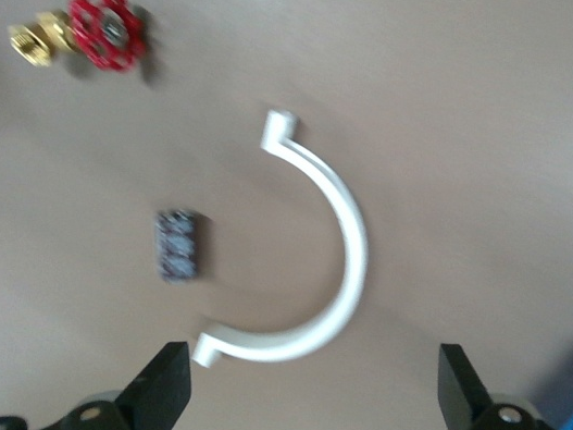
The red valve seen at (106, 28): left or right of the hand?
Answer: left
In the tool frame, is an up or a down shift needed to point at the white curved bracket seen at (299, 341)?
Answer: down
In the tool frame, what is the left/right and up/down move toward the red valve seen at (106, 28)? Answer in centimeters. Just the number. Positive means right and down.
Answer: -13, -16
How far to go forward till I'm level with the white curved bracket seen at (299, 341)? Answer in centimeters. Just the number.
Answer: 13
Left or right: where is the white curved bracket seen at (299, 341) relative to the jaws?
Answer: left
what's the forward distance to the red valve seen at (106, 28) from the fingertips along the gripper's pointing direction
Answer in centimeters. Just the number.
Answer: 11
